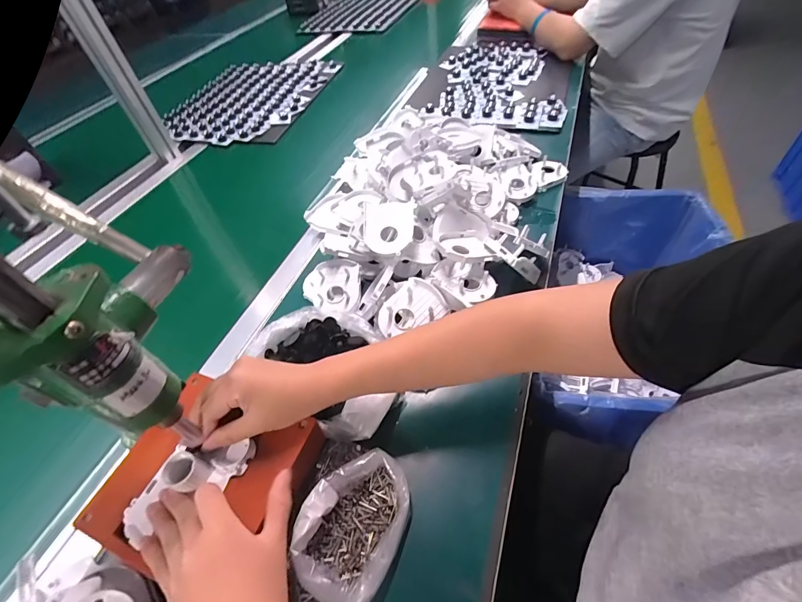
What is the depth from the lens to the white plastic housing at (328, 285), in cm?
52.3
